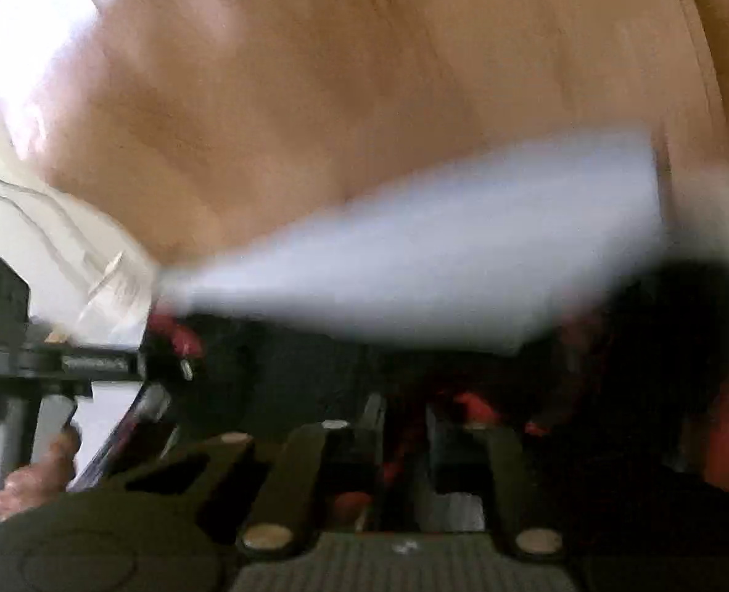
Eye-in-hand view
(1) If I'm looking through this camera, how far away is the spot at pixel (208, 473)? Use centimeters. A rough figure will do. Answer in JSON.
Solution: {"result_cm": 7}
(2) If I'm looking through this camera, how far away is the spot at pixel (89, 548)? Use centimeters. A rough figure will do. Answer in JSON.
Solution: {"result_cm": 5}
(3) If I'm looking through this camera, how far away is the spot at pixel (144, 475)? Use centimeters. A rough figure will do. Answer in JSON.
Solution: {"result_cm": 7}
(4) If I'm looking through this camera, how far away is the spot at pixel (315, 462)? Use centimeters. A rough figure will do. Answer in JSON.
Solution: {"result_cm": 8}
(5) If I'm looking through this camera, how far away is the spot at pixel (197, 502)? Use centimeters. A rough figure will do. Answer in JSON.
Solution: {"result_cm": 6}
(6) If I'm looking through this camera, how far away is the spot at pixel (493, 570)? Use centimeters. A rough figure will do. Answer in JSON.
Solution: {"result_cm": 5}
